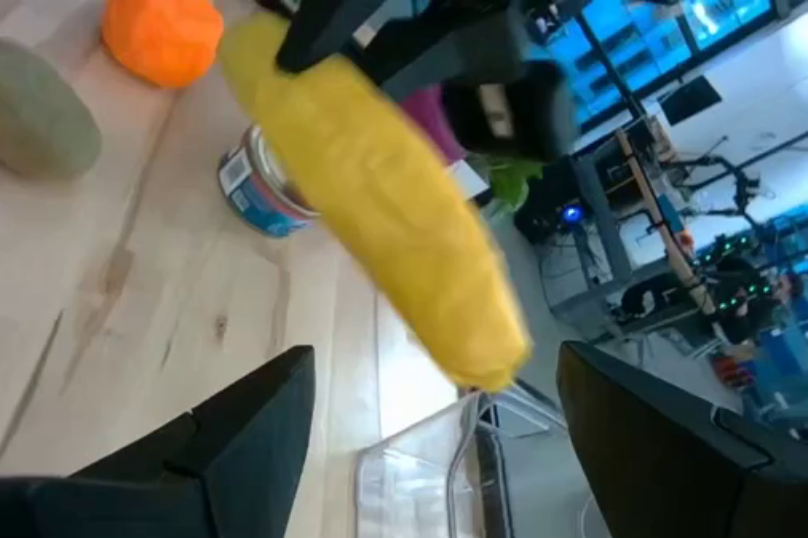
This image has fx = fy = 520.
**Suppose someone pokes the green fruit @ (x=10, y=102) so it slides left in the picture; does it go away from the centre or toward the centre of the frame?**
away from the centre

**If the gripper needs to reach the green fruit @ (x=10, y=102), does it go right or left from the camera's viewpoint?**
left

